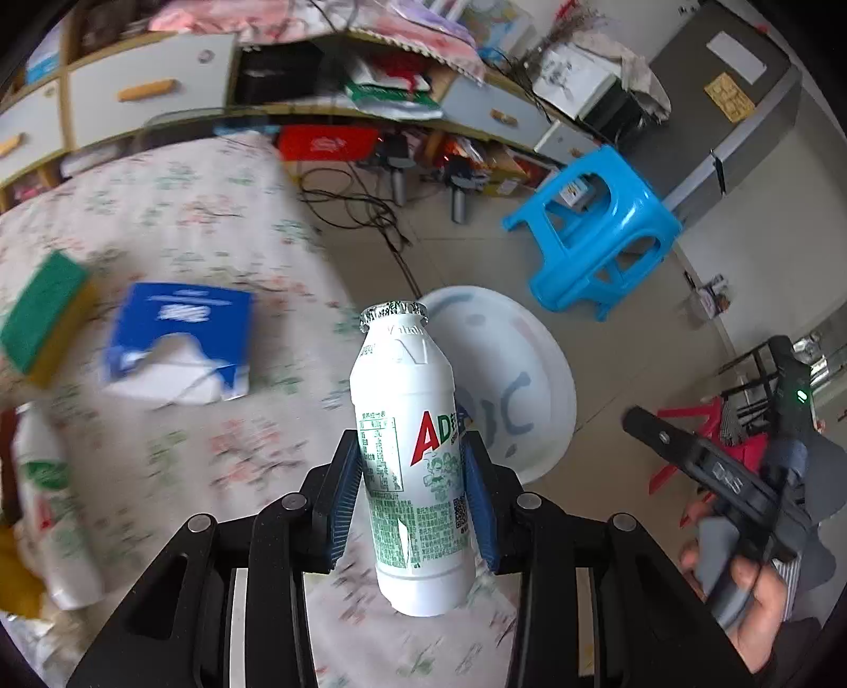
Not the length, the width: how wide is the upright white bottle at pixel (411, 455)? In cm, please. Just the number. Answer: 3.2
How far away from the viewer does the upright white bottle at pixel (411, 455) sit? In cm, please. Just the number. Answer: 9.6
